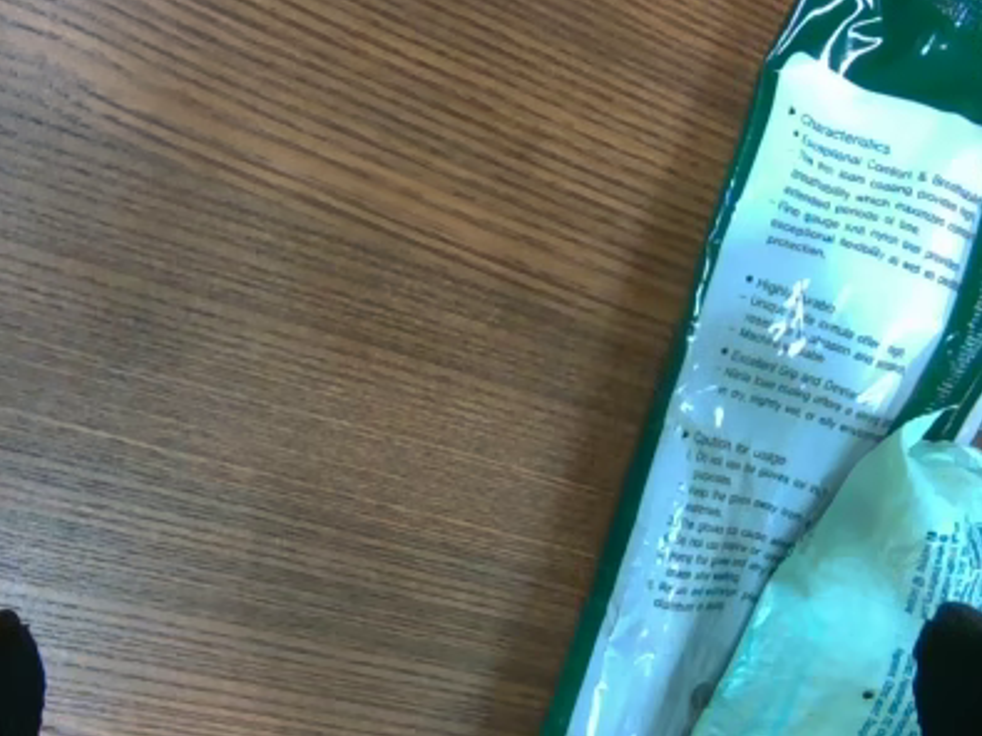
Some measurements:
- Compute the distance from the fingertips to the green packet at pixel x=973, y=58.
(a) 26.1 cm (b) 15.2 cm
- (b)
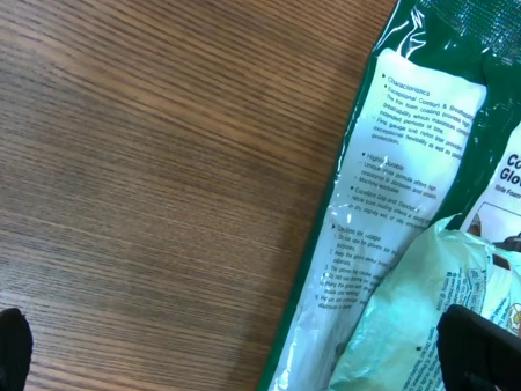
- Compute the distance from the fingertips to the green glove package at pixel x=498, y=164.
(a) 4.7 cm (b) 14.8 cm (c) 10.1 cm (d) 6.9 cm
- (b)
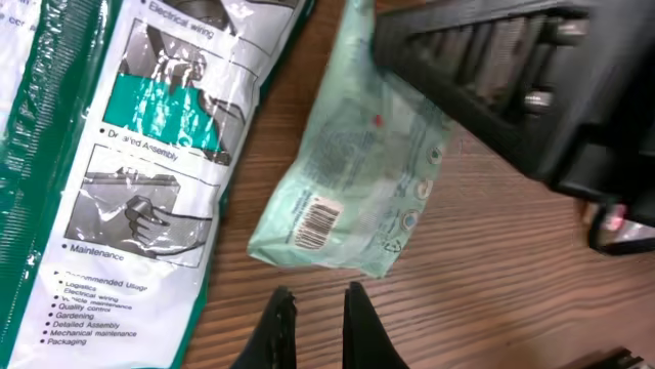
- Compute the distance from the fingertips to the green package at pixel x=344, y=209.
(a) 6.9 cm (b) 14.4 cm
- (a)
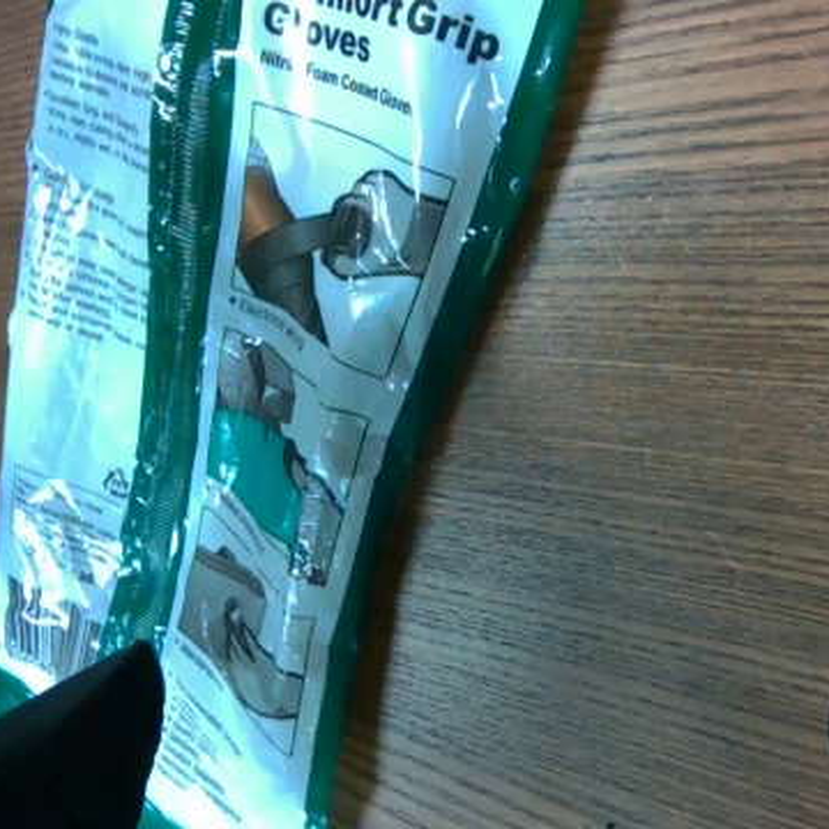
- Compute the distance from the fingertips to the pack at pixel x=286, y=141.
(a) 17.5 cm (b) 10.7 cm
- (b)
